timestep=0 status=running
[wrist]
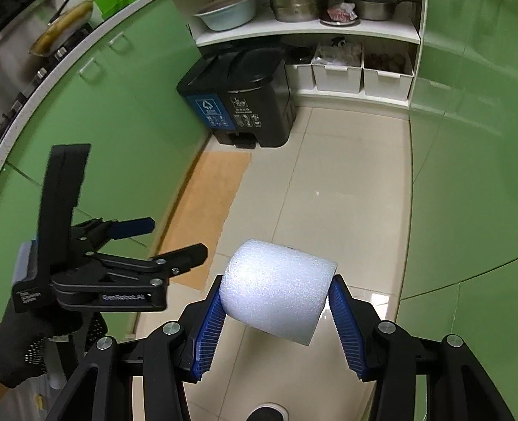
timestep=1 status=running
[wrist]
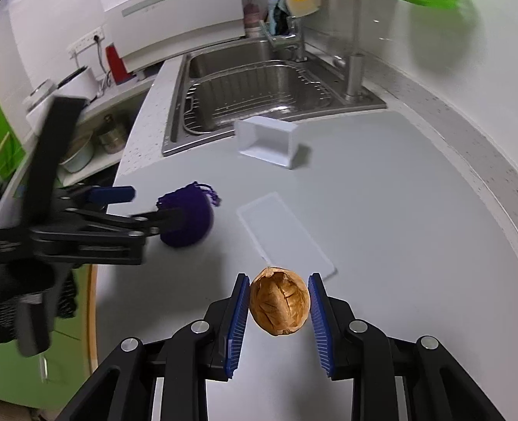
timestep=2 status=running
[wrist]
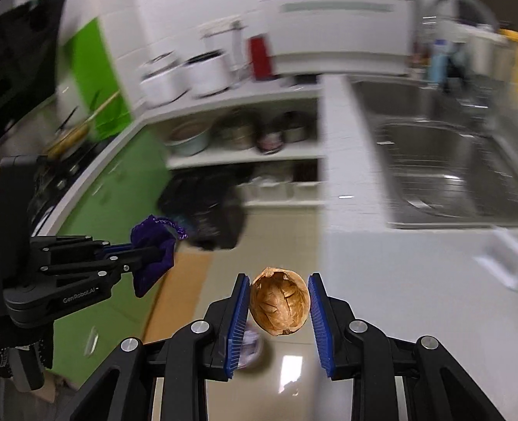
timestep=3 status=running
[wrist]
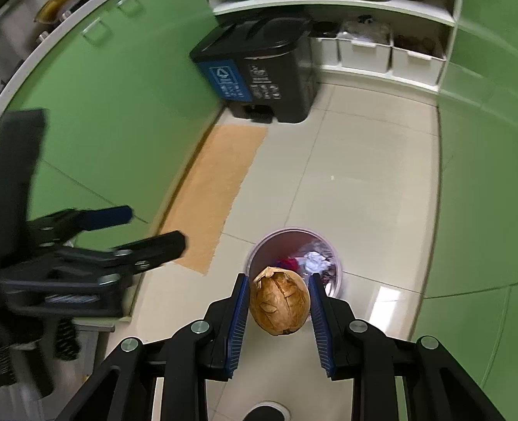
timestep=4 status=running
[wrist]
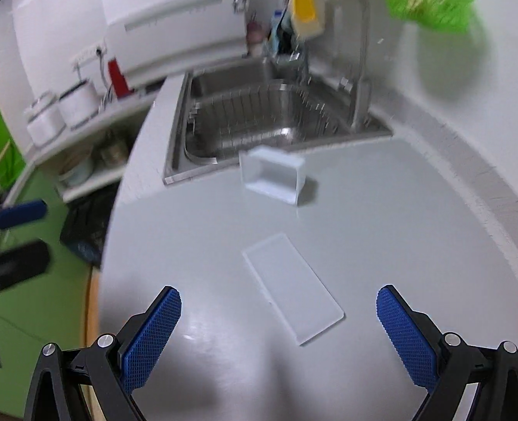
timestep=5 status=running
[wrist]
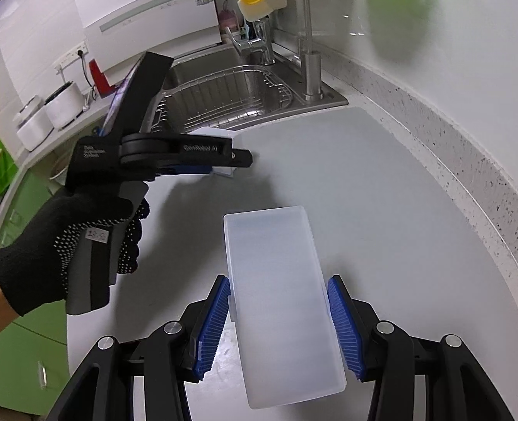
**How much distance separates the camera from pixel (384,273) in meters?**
0.186 m or so.

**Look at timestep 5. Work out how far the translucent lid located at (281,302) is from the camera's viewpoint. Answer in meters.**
Looks like 0.117 m.

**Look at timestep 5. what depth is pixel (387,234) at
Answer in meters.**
Approximately 0.209 m.

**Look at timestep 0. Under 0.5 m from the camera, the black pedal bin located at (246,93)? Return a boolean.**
false

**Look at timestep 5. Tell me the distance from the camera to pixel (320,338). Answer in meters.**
Around 0.103 m.

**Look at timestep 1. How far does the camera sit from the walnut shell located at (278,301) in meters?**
0.117 m or so.

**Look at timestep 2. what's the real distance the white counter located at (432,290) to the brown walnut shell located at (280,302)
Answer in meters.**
Around 0.202 m, point to point.

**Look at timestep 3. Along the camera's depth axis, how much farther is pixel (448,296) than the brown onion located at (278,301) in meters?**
That's about 0.238 m.

